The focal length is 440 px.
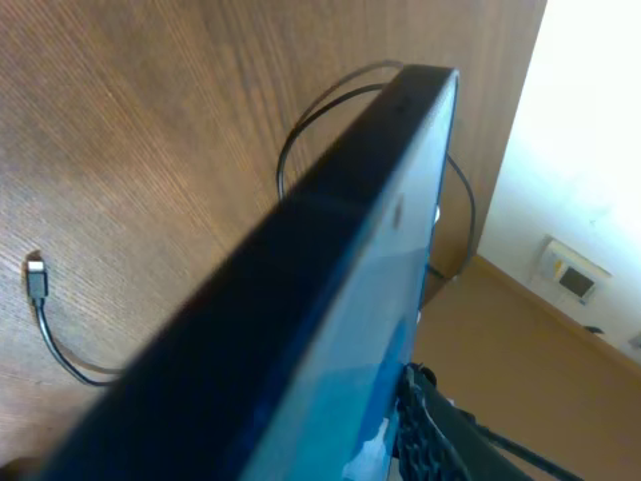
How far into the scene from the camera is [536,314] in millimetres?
946

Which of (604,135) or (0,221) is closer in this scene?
(0,221)

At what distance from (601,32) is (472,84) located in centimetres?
16.0

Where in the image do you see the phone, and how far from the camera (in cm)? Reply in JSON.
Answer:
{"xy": [353, 269], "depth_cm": 6.1}

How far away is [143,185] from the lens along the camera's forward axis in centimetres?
28.0

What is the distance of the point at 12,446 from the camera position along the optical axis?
0.343 metres

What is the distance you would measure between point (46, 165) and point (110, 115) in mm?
42

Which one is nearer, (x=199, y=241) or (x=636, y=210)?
(x=199, y=241)

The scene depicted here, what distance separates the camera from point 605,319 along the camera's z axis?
0.852 m

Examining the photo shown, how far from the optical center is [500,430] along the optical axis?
0.837 metres

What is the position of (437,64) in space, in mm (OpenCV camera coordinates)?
(118, -176, 429)

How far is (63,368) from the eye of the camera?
1.077ft

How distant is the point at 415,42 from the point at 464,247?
24.79 inches

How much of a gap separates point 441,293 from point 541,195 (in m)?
0.355

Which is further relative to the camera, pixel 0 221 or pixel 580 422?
pixel 580 422

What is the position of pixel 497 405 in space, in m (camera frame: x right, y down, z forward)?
(0.361, 0.336, 0.864)

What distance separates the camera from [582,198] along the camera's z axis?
68.2cm

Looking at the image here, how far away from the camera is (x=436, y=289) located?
98.8cm
